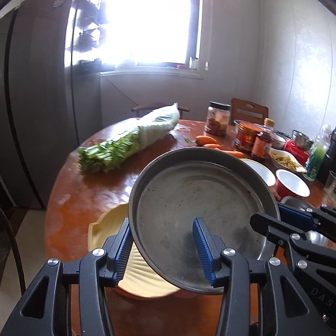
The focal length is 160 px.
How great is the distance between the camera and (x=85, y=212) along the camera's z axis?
0.818ft

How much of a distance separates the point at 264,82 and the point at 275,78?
0.554 feet

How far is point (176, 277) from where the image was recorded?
9.7cm

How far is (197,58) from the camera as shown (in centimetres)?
120.1

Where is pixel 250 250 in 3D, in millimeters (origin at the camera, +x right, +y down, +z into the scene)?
(76, 73, 117)

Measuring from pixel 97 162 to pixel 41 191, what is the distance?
102.9 cm

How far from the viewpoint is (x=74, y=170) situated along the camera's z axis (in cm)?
35.1

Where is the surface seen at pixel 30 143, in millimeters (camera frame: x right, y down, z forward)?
(-877, -179, 728)

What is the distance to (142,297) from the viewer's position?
4.42 inches

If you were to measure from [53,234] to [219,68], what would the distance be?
162.8 cm

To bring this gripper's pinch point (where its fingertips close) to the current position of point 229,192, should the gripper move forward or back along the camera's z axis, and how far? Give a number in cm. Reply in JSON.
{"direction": "forward", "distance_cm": 2.9}

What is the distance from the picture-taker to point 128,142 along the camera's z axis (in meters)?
0.380

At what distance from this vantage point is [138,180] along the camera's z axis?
133mm

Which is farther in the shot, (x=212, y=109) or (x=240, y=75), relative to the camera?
(x=240, y=75)

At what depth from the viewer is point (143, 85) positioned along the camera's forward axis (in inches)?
50.09

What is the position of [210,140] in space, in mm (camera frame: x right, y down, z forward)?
(147, -95, 530)

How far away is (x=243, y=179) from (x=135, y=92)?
1.379 m

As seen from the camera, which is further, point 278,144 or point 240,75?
point 240,75

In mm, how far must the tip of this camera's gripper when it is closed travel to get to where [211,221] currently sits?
44

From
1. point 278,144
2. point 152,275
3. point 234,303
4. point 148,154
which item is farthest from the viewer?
point 278,144

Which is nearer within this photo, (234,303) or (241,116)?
(234,303)

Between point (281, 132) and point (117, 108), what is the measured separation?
1.304 meters

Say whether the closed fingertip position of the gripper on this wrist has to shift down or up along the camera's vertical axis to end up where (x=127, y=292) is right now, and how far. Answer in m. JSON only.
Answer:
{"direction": "down", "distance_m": 0.074}

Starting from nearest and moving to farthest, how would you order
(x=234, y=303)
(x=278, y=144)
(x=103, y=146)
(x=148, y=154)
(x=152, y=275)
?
(x=234, y=303), (x=152, y=275), (x=103, y=146), (x=148, y=154), (x=278, y=144)

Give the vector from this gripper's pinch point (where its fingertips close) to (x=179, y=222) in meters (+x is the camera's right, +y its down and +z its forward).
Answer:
(0.013, 0.002, 0.005)

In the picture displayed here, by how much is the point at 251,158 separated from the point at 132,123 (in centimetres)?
51.9

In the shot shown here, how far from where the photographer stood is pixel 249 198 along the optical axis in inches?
5.96
